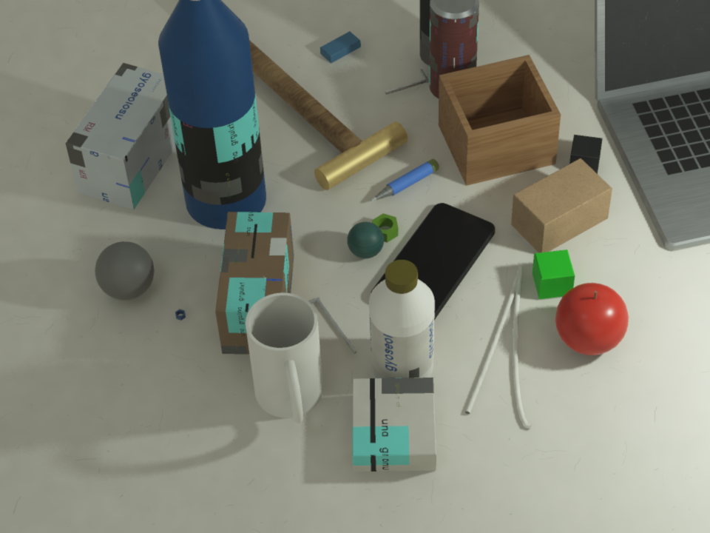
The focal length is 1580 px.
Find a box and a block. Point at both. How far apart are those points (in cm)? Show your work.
Box: at (123, 138), depth ≈ 165.9 cm
Block: at (340, 47), depth ≈ 183.5 cm
Offset across the image ≈ 25.7 cm
Depth offset = 183.5 − 165.9 = 17.6 cm
Distance = √(offset across the image² + depth offset²) = √(25.7² + 17.6²) = 31.1 cm
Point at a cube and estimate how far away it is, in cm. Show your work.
Pixel: (586, 150)
Edge pixels: (571, 151), (600, 155)
Apparent span = √((600 − 571)² + (155 − 151)²) = 29 px
True span ≈ 3.1 cm
Depth = focal length × true span / apparent span = 1580 × 3.1 / 29 = 168.9 cm
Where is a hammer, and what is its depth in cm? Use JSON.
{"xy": [328, 125], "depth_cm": 173.9}
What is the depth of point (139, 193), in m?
1.701
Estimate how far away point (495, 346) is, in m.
1.568
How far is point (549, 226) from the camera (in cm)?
161.2
